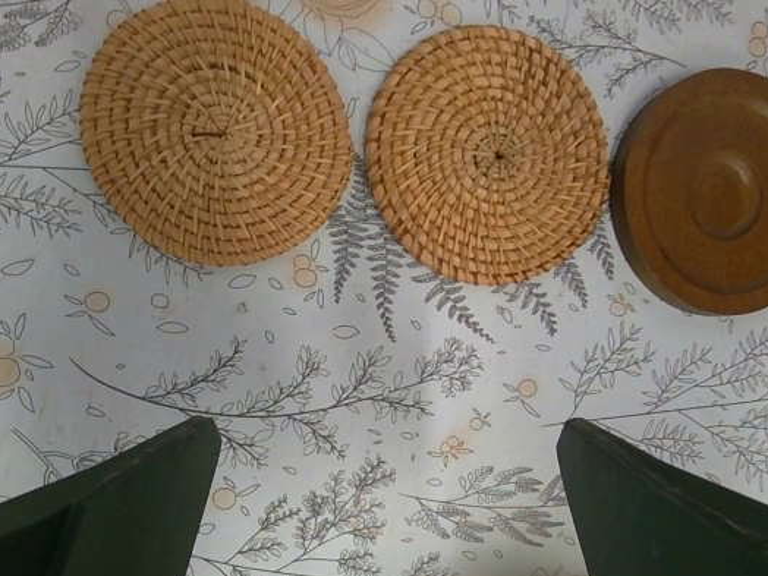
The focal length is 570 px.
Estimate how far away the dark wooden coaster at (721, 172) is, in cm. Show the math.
Physical size ≈ 10.8 cm
Edges: (721, 69), (721, 314)
Size in the image = 314 − 69 = 245 px
Distance = focal length × physical size ÷ size in the image = 570 × 10.8 ÷ 245 = 25.1 cm
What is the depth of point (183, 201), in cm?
21.1
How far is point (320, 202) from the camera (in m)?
0.221
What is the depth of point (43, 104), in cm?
20.5
